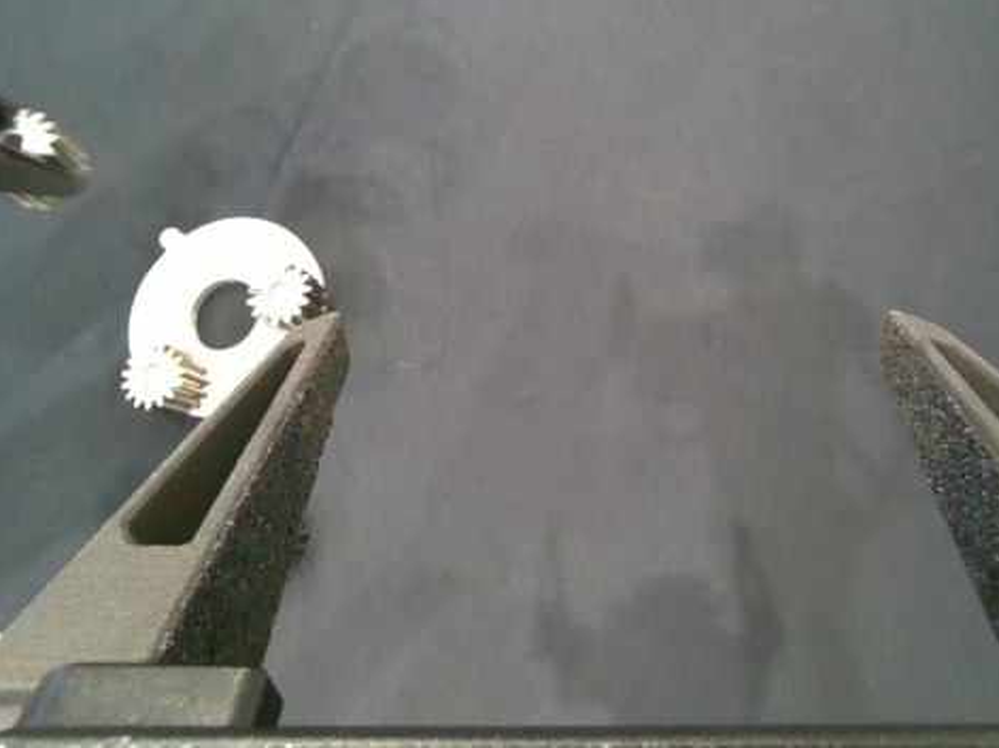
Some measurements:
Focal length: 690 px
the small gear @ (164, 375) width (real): 5 cm
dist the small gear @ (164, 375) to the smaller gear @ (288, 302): 9 cm
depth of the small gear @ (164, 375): 42 cm
